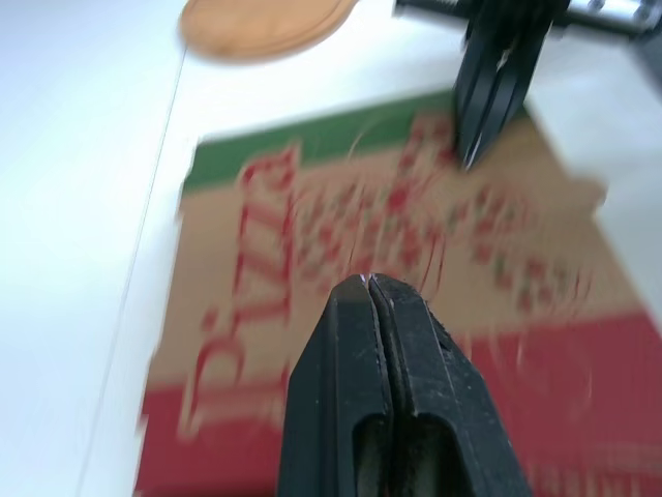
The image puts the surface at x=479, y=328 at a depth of 6.5 inches.
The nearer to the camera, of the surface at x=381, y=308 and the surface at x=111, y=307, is the surface at x=381, y=308.
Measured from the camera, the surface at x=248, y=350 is 7.2 inches away.
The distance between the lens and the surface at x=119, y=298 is 11.6 inches.
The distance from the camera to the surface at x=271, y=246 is 8.3 inches.
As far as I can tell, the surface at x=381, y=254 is 7.5 inches from the camera.
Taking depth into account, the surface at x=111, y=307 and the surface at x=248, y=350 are 6.4 inches apart.
